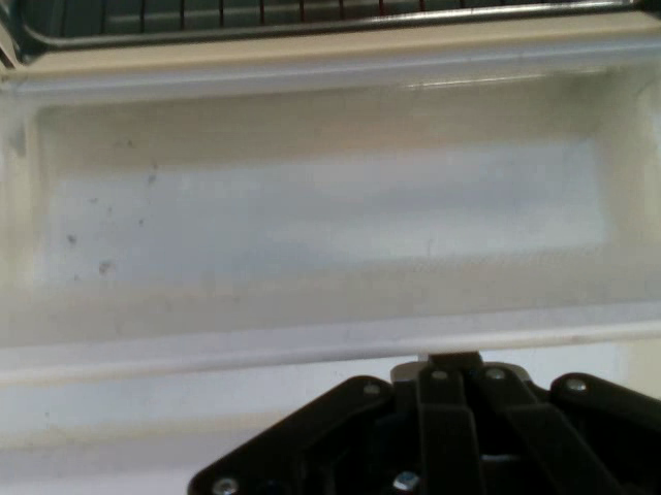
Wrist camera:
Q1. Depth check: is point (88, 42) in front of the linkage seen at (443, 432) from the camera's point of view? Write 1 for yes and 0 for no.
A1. 0

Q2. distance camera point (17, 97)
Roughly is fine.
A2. Around 37 centimeters.

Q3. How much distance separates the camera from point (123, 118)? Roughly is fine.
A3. Around 39 centimeters.

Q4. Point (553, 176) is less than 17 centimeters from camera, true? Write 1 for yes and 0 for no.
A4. 0

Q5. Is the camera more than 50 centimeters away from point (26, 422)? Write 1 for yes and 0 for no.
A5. 0

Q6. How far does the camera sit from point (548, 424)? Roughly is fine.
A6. Around 11 centimeters.

